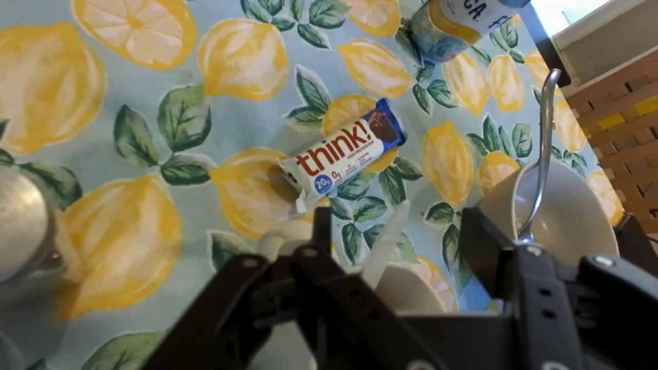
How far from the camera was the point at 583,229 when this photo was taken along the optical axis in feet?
1.223

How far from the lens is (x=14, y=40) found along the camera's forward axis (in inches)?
8.89

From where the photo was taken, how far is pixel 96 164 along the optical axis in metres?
0.226

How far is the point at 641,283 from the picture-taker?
0.106 metres

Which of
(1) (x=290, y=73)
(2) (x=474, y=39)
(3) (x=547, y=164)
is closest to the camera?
(1) (x=290, y=73)

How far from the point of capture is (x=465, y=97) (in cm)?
41.6

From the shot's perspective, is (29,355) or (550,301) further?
(29,355)

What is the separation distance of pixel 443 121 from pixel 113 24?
11.65 inches

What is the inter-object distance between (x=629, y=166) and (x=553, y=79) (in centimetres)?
69.0

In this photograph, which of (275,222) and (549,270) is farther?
(275,222)

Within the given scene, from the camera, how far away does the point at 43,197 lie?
124mm

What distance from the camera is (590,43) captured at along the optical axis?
2.191m

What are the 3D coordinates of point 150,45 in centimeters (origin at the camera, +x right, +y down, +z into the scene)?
(-12.6, -9.8, 26.4)

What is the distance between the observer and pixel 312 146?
0.938 ft

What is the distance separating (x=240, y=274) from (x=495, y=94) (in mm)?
424

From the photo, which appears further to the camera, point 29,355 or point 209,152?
point 209,152

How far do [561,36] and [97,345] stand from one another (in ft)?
8.948

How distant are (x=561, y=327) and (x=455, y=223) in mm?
276

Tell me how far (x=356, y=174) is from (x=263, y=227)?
0.094 m

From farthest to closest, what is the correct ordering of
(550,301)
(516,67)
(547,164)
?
(516,67)
(547,164)
(550,301)

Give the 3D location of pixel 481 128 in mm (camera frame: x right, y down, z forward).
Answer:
(165, -62, 413)

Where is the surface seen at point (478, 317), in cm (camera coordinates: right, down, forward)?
(3.8, 3.4, 9.6)

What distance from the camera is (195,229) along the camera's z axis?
0.239 m
